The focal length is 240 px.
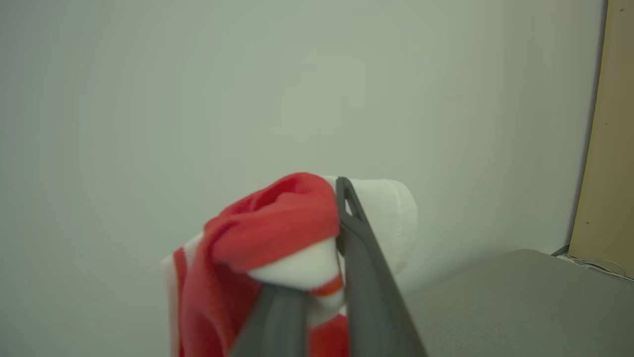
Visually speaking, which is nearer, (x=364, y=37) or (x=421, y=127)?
(x=364, y=37)

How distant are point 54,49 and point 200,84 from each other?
0.186 m

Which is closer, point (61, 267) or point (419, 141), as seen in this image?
point (61, 267)

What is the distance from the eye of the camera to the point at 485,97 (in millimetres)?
590

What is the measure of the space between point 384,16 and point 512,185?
616 millimetres

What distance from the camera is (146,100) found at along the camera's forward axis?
35.7 cm

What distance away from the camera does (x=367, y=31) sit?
0.432 m

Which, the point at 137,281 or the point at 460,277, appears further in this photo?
the point at 460,277

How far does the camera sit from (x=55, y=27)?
0.972 ft

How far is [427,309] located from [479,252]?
38.3cm

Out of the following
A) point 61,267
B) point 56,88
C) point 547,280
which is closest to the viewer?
point 56,88

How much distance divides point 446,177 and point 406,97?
238 millimetres

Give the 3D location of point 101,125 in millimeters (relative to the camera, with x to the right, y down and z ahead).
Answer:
(-318, -74, 347)

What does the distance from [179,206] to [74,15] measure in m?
0.301

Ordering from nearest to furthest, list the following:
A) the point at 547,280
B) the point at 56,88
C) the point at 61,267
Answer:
1. the point at 56,88
2. the point at 61,267
3. the point at 547,280

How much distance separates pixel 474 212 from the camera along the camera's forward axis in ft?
2.238

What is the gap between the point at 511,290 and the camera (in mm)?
493

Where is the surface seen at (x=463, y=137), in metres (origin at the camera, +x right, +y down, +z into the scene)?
(0.350, -0.094, 0.585)

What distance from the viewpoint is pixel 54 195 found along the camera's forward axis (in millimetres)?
350

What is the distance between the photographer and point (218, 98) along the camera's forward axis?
389 millimetres

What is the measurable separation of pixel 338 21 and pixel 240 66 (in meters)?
0.182

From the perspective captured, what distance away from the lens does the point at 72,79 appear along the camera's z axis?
319mm

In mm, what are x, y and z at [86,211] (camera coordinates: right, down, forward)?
(-366, 57, 372)
